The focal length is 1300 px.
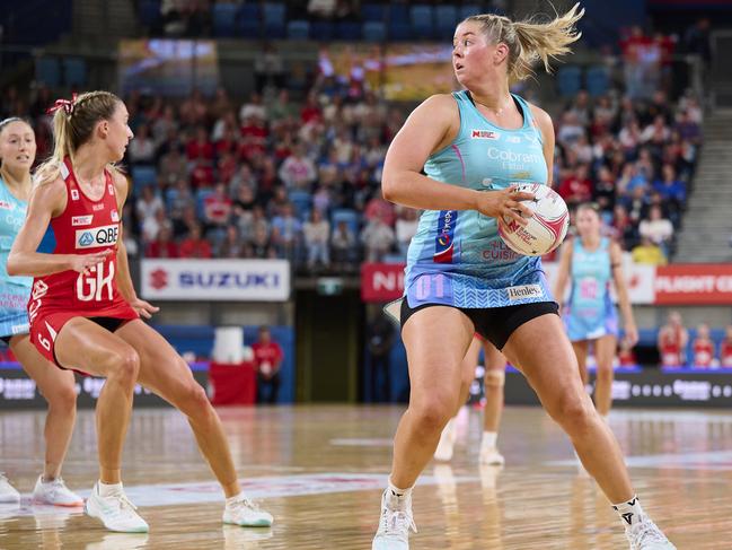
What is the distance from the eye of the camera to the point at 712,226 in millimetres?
24000

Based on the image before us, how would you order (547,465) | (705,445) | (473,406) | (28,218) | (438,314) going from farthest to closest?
(473,406) → (705,445) → (547,465) → (28,218) → (438,314)

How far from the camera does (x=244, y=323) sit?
73.9 ft

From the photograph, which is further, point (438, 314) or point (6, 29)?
point (6, 29)

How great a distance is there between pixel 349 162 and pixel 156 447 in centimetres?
1373

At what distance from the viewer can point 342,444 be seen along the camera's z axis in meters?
12.3

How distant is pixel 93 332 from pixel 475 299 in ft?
6.49

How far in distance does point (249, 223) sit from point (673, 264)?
23.8 feet

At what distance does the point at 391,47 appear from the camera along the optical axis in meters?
25.4

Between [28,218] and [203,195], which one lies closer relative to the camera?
[28,218]

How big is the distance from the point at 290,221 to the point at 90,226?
53.7 ft

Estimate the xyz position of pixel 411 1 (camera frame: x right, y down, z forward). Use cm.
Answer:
(97, -587, 2794)

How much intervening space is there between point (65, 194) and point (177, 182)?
58.3 feet

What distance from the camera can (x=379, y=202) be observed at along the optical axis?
2323 centimetres

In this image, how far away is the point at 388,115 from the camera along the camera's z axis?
25.4 metres

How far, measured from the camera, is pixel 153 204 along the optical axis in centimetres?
2289

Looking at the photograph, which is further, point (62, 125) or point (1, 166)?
point (1, 166)

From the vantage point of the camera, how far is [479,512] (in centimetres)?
711

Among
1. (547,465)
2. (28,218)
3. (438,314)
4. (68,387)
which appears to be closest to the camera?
(438,314)

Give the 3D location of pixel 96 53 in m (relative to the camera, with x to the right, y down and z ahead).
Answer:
(-5.19, -4.26, 25.00)

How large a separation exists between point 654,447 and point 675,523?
5.50 metres

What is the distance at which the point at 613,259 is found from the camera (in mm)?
11375

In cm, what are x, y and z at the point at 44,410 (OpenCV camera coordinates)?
(-456, 192, 1841)
